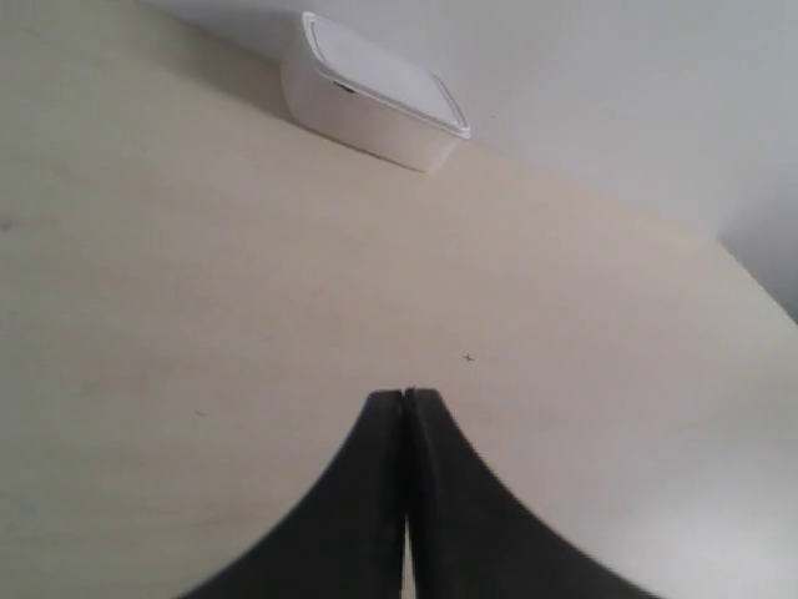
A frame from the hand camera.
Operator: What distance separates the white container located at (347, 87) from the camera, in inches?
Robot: The depth is 21.5 in.
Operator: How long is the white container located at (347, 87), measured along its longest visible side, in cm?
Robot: That's around 18.9 cm.
